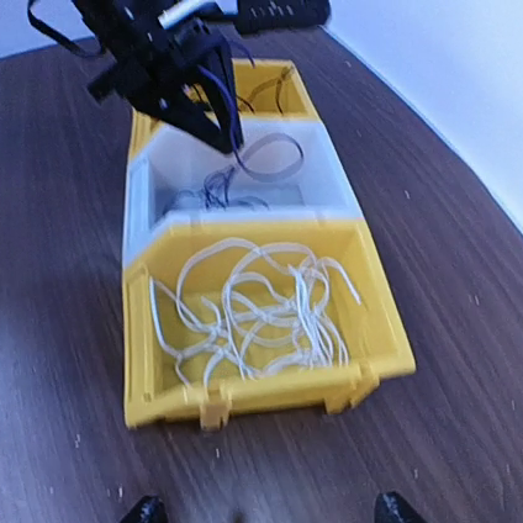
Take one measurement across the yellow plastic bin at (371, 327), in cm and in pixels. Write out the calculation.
Real size ≈ 18.2 cm
Edges: (126, 329), (400, 318)
Size in pixels = sqrt((400 - 126)^2 + (329 - 318)^2) = 274 px
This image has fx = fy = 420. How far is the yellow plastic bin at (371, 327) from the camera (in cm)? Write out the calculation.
Distance from the camera = focal length * real size / size in pixels = 420 * 18.2 / 274 = 27.9 cm
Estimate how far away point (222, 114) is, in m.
0.264
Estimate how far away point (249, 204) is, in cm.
39.8
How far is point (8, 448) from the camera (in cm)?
24.8
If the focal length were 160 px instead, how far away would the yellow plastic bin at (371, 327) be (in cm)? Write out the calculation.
Distance from the camera = focal length * real size / size in pixels = 160 * 18.2 / 274 = 10.6 cm
